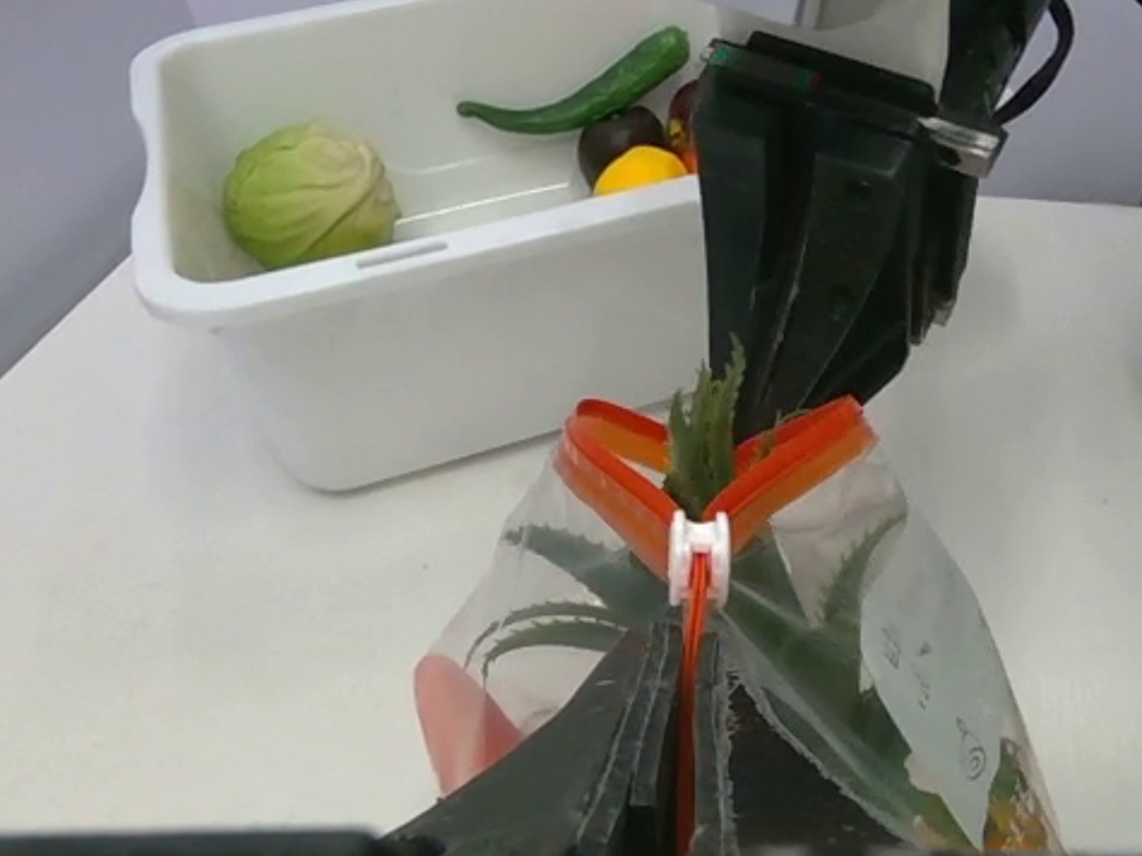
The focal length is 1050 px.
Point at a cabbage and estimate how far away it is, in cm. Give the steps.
Position in the image: (308, 203)
Opposite edges: (225, 210), (388, 176)
Span in pixels = √((388 - 225)² + (210 - 176)²) = 167 px
Physical span ≈ 9.6 cm
Distance = focal length · physical span / span in pixels = 1050 · 9.6 / 167 = 60.4 cm
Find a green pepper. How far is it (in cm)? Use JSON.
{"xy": [655, 58], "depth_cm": 70.2}
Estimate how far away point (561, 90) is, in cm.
71.6
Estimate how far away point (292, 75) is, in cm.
64.8
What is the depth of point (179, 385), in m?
0.617
